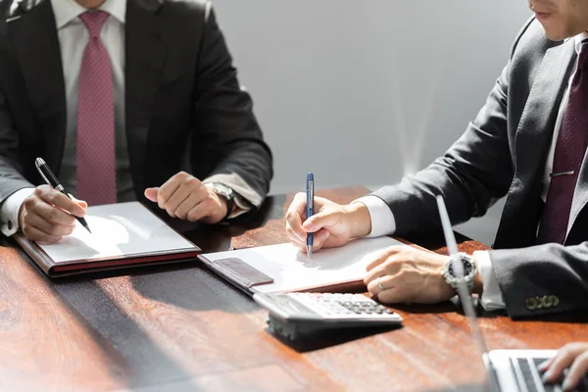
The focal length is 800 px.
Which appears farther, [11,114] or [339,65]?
[339,65]

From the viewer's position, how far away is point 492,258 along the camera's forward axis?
1.42m

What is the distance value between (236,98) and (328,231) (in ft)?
2.98

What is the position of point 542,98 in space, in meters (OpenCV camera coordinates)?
(0.58, -0.23, 1.84)

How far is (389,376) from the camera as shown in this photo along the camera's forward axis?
1117 millimetres

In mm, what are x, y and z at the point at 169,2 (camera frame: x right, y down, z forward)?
(-384, -595, 2445)

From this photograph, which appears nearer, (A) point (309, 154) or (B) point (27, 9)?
(B) point (27, 9)

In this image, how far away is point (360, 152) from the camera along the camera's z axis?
3.55m

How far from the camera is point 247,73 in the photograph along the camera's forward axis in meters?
3.35

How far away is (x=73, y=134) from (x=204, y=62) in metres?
0.45

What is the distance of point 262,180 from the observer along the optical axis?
220 cm

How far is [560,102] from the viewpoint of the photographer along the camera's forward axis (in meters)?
1.81

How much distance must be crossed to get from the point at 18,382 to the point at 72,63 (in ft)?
4.78

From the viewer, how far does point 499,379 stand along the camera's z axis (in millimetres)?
1100

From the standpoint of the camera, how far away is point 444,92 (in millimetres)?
3457

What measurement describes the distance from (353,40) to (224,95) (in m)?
1.13

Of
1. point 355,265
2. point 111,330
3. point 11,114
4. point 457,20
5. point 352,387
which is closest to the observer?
point 352,387

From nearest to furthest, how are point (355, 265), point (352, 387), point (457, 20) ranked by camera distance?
point (352, 387) < point (355, 265) < point (457, 20)

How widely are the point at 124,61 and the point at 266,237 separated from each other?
0.89 metres

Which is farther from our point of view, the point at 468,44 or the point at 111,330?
the point at 468,44

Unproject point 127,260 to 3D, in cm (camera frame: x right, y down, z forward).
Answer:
(-33, 13, 160)

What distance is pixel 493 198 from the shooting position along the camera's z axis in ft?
6.68

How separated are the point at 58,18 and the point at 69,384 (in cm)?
152
